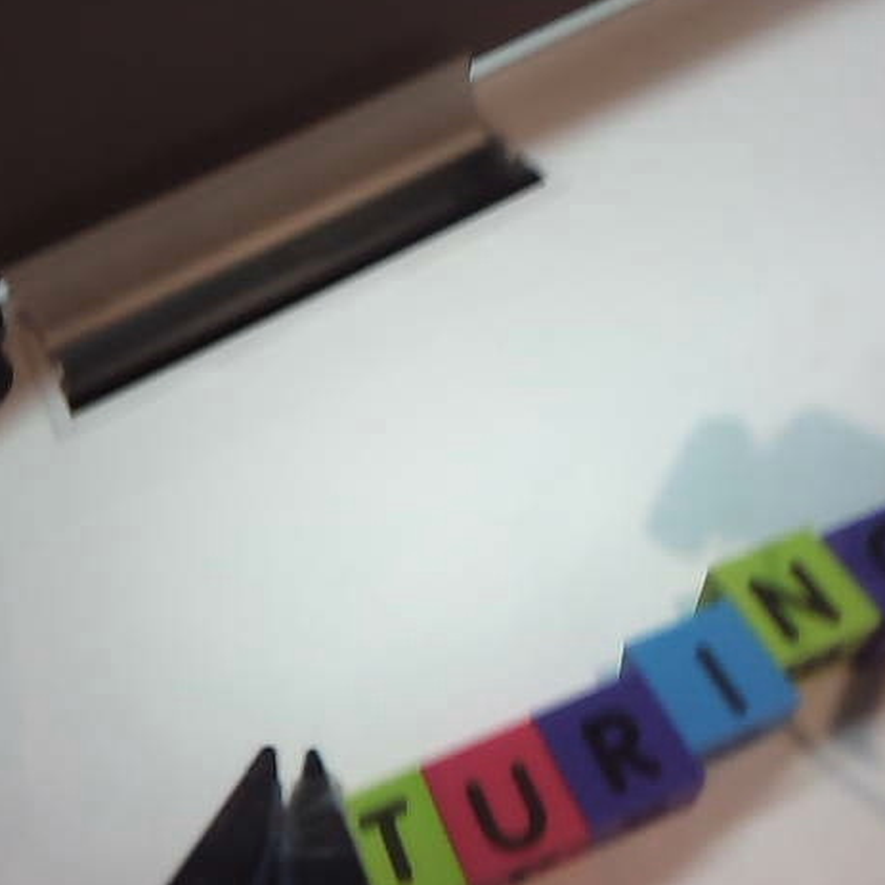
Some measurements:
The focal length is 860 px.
Is the purple block at (x=629, y=769) lost if only the right half of the frame is kept? no
Someone facing the camera is told to glance toward the light blue block at (x=713, y=677). With 12 o'clock straight ahead, should they glance nearer 9 o'clock or 3 o'clock? 9 o'clock
